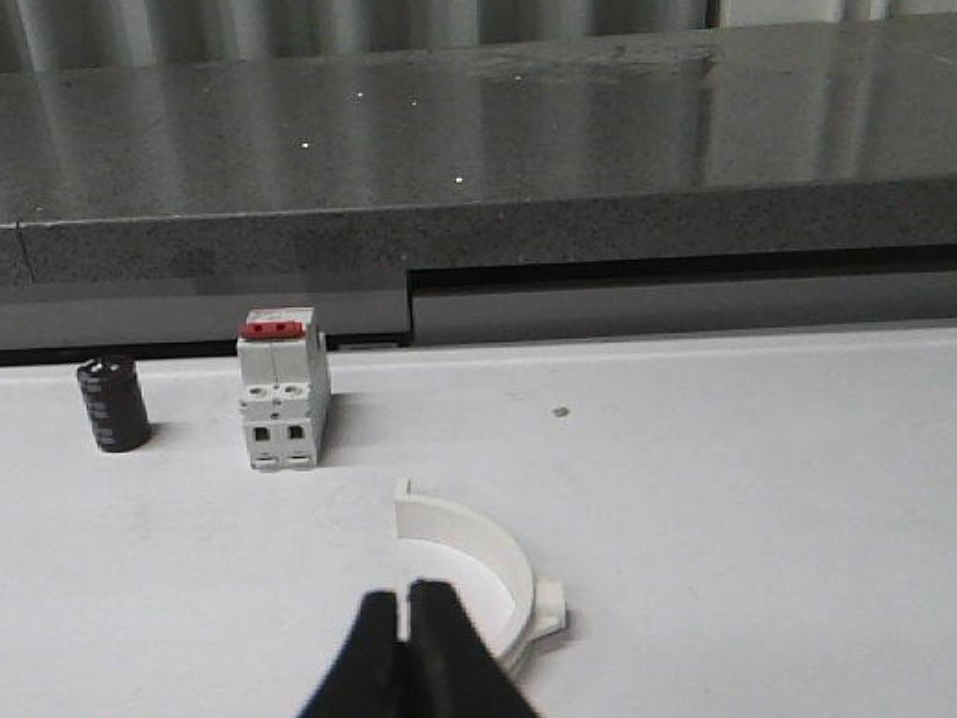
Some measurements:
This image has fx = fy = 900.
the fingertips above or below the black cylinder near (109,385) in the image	below
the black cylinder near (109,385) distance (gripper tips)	387 millimeters
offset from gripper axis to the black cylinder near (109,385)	left by 156 millimeters / down by 82 millimeters
